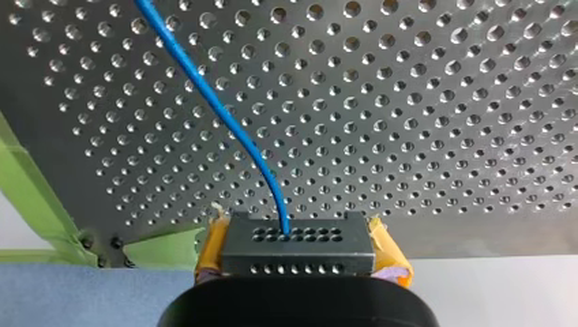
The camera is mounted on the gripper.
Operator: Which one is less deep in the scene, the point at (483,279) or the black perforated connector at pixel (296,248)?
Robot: The black perforated connector at pixel (296,248).
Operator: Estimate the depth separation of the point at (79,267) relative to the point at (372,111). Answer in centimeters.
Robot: Roughly 16.5 centimeters.
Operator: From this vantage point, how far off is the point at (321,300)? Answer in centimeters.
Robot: Roughly 8.6 centimeters.
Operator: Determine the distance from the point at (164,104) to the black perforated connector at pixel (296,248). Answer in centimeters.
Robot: Roughly 19.0 centimeters.
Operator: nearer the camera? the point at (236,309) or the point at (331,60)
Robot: The point at (236,309).
